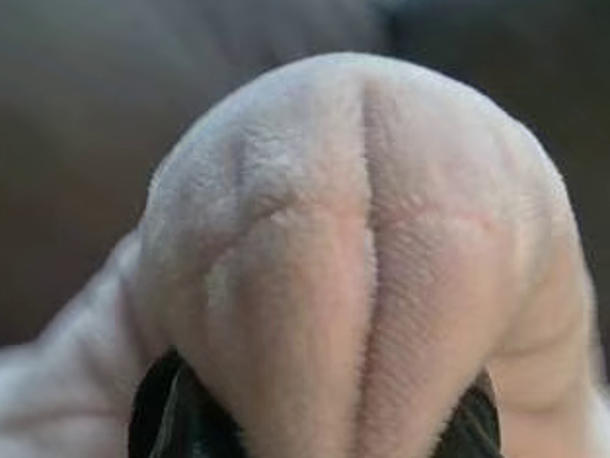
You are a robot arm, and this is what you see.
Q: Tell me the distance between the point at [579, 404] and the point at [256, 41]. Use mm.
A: Roughly 341 millimeters.
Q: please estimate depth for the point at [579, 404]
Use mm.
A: Close to 117 millimeters.
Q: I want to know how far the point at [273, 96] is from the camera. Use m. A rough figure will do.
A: Estimated at 0.08 meters.
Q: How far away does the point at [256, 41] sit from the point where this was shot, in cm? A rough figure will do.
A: Close to 43 centimeters.
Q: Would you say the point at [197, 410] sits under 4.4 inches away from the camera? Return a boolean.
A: True
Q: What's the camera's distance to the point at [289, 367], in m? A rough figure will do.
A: It's about 0.06 meters away.
